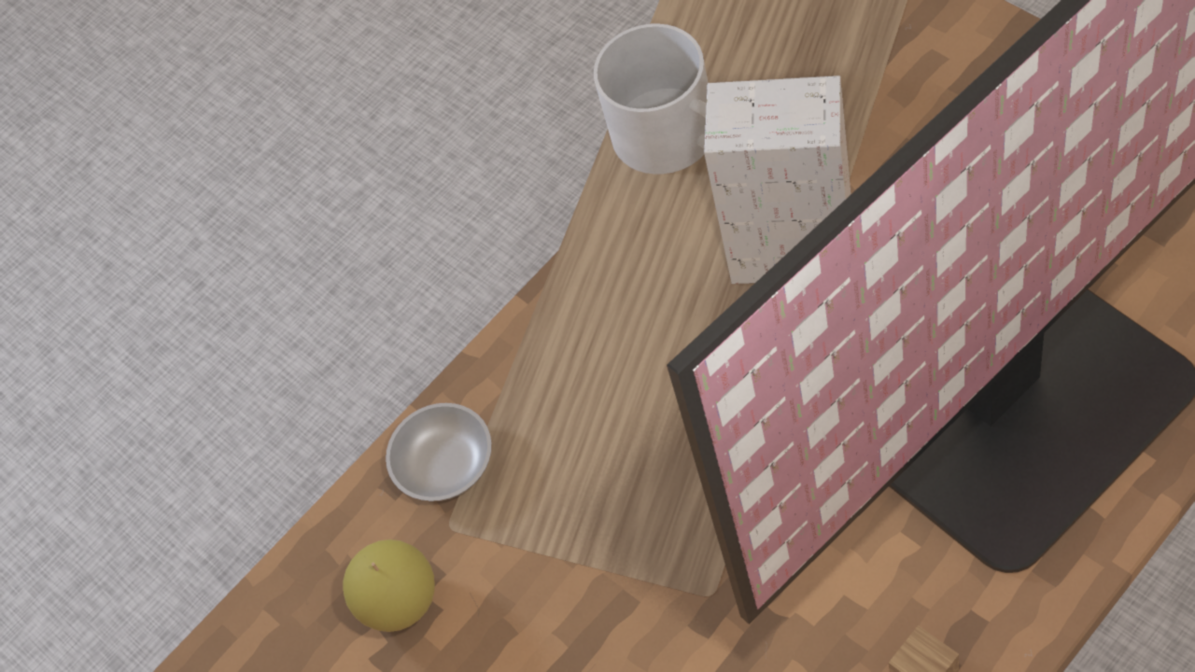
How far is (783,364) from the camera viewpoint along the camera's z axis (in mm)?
903

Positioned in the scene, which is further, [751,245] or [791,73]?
[791,73]

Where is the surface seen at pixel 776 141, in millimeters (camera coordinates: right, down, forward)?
(126, -137, 1208)

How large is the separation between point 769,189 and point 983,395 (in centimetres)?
21.3

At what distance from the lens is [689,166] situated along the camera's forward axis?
4.695 ft

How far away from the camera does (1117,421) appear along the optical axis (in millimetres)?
1240

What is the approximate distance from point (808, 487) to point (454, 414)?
0.383 m

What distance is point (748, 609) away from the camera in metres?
1.095

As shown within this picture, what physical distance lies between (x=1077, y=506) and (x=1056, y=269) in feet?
0.637

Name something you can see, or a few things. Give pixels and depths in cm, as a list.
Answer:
- box (774,165): 122.2 cm
- bowl (439,452): 133.2 cm

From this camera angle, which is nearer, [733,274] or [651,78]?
[733,274]

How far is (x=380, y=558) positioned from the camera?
1.233m

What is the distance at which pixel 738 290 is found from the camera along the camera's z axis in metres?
1.362

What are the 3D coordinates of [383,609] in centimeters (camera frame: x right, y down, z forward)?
(-15.3, 19.5, 122.4)

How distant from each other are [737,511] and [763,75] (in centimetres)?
58.6

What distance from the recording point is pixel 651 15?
231.9cm

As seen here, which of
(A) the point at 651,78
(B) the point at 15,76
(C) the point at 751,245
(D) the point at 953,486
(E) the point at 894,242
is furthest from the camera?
(B) the point at 15,76

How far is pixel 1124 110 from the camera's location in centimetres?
103.1
